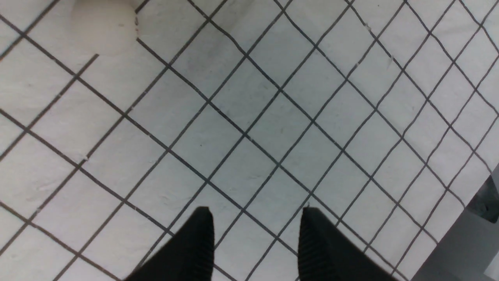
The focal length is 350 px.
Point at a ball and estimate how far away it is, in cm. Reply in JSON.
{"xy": [104, 28], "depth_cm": 22.3}
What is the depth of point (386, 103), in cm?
32.8
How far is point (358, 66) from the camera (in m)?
0.315
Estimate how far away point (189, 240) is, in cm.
9.2
